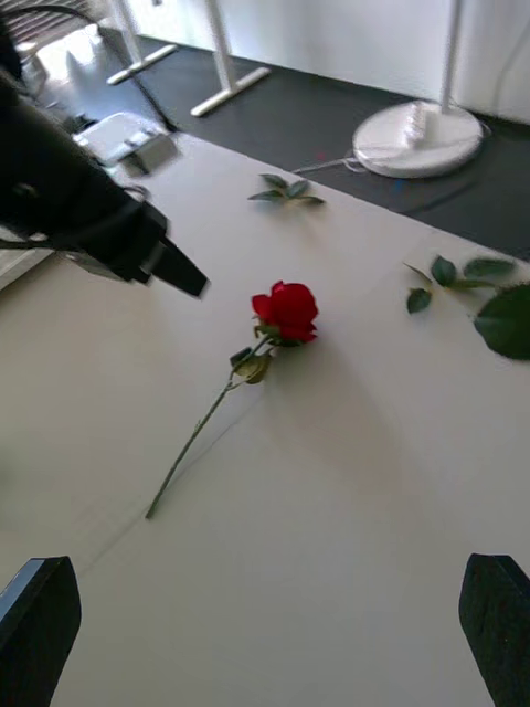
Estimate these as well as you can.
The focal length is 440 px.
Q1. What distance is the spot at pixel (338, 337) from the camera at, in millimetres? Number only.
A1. 539

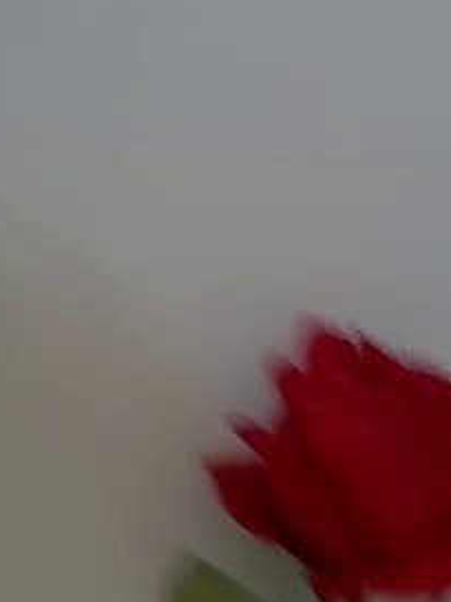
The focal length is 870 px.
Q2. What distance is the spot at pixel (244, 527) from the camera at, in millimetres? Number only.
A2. 259

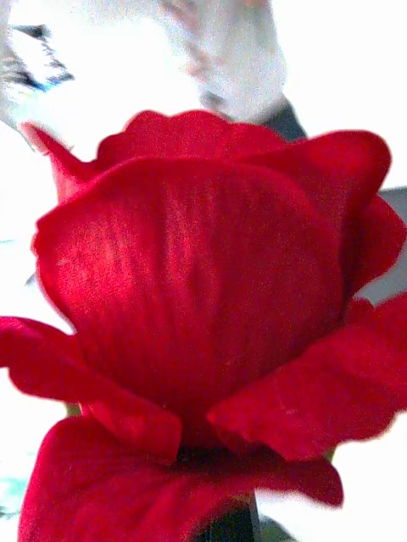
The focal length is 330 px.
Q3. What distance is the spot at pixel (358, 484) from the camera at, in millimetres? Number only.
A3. 349

